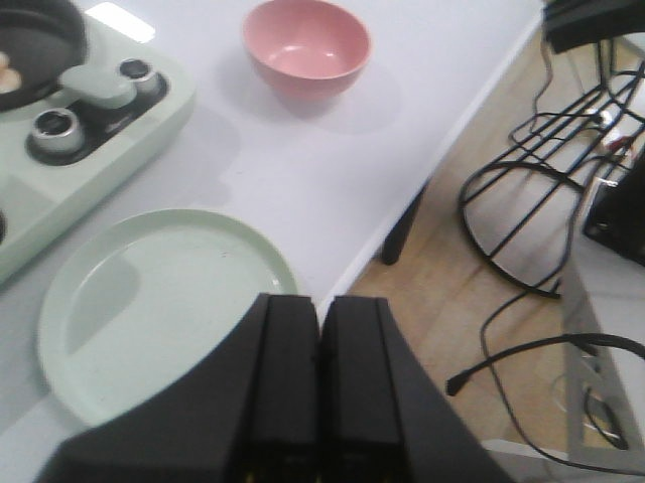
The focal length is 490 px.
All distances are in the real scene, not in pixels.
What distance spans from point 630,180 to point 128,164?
44.1 cm

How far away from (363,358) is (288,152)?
42.1 cm

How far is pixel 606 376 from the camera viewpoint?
0.468 metres

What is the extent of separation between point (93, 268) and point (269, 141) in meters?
0.206

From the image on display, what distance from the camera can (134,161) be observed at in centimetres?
41.3

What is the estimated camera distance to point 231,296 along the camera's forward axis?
39.3 centimetres

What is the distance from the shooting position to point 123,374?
34.9 centimetres

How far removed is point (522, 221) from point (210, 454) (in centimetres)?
141.4

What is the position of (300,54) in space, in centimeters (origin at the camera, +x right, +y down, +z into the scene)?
(-2.5, -18.4, 55.3)

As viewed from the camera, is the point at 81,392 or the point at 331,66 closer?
the point at 81,392

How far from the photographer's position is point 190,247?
41.3 cm

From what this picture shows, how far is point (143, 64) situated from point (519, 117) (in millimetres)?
1698

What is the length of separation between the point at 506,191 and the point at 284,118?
1.269 metres

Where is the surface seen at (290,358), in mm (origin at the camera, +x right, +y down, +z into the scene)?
(-6, 25, 89)

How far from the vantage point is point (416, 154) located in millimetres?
517

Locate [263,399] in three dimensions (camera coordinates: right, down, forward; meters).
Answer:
(-0.009, 0.029, 0.078)

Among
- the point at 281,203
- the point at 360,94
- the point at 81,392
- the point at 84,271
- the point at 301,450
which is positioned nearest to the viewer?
the point at 301,450

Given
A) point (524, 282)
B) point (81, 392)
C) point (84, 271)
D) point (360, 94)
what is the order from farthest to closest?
point (524, 282) → point (360, 94) → point (84, 271) → point (81, 392)

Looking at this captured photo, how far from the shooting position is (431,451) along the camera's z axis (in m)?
0.067

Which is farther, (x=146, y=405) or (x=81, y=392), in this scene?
(x=81, y=392)

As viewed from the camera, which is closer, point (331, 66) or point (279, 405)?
point (279, 405)

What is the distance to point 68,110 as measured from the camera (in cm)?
40.1

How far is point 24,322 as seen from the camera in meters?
0.366
